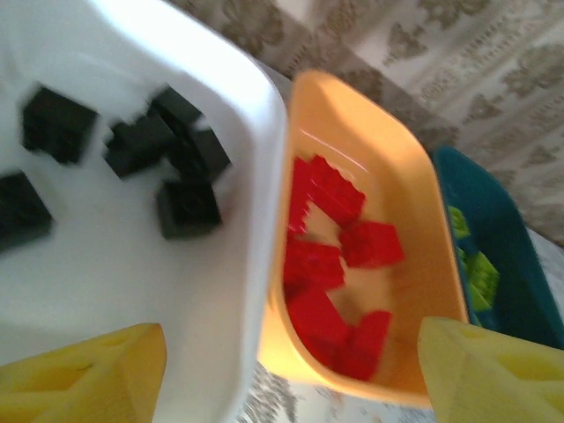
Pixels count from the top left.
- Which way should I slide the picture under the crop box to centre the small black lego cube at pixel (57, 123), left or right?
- right
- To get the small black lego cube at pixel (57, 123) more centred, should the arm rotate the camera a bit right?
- no
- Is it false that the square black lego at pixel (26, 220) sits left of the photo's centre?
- no
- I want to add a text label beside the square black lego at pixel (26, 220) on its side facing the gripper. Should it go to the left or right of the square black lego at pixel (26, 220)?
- right
